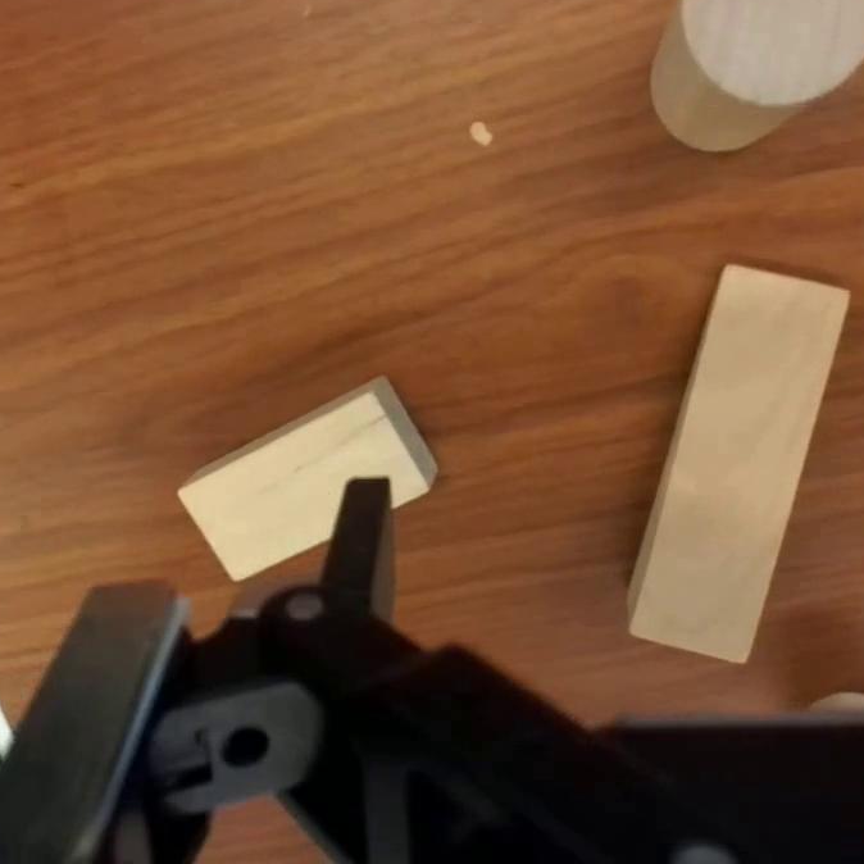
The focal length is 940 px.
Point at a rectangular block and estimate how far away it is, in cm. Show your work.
Position in the image: (700, 583)
Endpoints: (682, 648), (788, 276)
Size in pixels = sqrt((788 - 682)^2 + (648 - 276)^2) = 387 px
Real size ≈ 9.8 cm
Depth = focal length * real size / size in pixels = 940 * 9.8 / 387 = 23.8 cm
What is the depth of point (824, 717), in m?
0.098
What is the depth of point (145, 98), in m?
0.232
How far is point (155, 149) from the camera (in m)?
0.236
